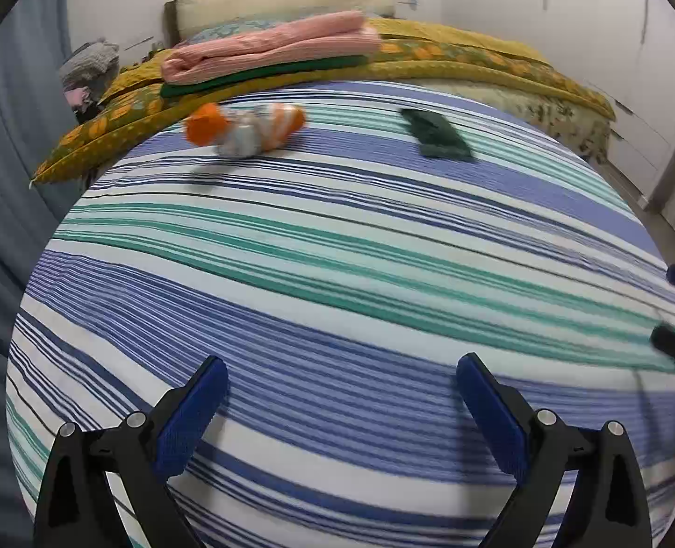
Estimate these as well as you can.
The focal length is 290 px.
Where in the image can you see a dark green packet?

434,132

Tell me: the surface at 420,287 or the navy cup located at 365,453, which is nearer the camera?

not in the image

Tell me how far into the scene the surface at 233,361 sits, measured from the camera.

around 122 mm

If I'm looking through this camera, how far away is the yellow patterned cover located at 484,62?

around 450 mm

